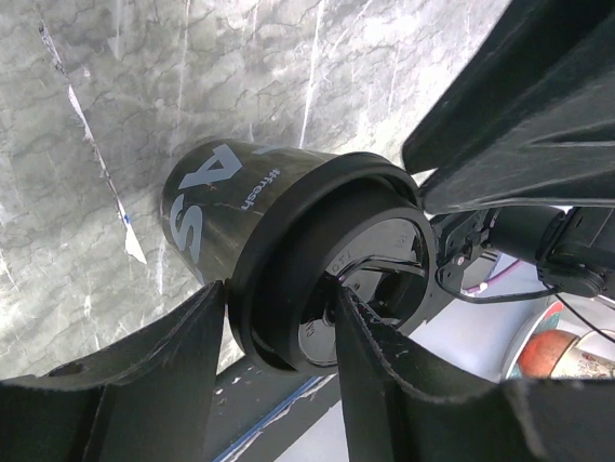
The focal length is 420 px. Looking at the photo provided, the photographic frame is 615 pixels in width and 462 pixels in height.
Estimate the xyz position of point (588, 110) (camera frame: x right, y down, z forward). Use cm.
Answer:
(7.8, -3.3, 11.9)

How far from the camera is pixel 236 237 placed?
0.464ft

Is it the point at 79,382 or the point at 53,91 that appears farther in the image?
the point at 53,91

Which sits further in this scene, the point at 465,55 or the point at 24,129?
the point at 465,55

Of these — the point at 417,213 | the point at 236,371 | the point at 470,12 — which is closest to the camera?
the point at 417,213

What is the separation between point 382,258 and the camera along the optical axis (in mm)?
150

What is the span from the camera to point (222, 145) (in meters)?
0.190

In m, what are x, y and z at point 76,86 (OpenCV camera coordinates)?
(-0.090, -0.056, 0.162)

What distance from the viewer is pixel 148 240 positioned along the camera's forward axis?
0.678 feet

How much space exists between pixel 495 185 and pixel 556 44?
1.81 inches

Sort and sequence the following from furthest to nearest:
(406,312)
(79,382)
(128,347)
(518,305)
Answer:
(518,305) → (406,312) → (128,347) → (79,382)

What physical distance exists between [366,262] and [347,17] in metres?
0.164

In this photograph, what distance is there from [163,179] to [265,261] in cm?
9.9

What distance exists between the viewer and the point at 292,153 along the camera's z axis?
0.162 m

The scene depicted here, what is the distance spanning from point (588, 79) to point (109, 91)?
0.166m

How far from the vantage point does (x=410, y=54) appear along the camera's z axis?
290 mm

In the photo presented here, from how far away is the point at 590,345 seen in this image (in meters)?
0.738

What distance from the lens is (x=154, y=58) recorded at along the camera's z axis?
178 mm

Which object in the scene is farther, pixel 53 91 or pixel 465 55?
pixel 465 55

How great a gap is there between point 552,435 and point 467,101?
133mm

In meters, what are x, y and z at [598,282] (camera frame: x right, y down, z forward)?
(0.251, 0.045, 0.368)

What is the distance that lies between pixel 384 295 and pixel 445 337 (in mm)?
392

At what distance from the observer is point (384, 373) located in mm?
73
